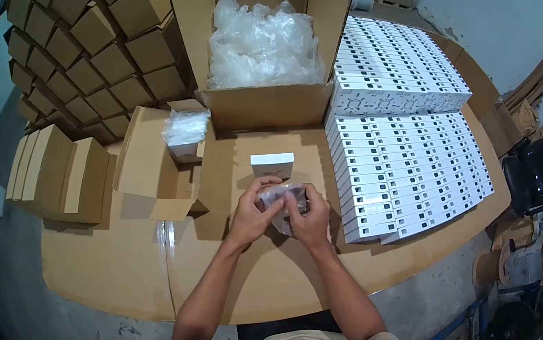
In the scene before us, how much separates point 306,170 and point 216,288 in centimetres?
32.2

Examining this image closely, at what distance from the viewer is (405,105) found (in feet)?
1.493

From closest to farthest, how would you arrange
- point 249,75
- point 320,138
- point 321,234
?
1. point 321,234
2. point 249,75
3. point 320,138

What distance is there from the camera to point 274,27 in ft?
1.423

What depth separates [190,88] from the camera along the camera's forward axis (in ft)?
1.402

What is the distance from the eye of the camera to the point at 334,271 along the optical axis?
1.130 ft

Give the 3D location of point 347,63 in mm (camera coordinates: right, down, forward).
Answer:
(174, -245, 427)

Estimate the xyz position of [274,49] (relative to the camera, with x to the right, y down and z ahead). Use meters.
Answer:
(0.005, -0.293, 0.463)

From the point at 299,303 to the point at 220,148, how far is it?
0.400 m

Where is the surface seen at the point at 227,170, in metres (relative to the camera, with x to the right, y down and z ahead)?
(-0.102, 0.002, 0.492)

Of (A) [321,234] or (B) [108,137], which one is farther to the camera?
(B) [108,137]

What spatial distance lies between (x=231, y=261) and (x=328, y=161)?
12.62 inches

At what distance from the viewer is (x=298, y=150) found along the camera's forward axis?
1.700ft

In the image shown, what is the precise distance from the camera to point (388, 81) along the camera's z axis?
411mm

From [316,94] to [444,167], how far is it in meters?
0.383

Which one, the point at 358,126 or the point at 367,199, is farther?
the point at 358,126

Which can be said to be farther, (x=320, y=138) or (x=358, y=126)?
(x=320, y=138)

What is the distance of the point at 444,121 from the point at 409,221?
36.0 cm

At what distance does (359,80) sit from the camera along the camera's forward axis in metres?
0.403

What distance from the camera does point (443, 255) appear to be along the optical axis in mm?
408

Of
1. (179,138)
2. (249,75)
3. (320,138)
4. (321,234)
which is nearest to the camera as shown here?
(321,234)

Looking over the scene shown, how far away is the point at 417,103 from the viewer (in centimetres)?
44.6

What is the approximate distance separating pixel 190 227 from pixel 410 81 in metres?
0.632
